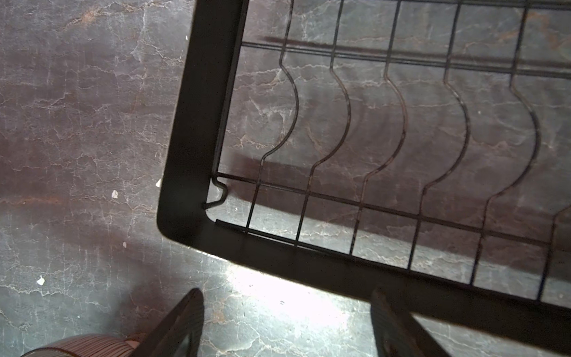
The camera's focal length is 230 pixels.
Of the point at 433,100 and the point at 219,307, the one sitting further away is the point at 219,307.
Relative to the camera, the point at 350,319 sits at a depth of 177 mm.
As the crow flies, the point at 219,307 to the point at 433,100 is 223 mm.
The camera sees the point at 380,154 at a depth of 170 mm.
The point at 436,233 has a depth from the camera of 164 mm.
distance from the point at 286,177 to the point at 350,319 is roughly 111 mm
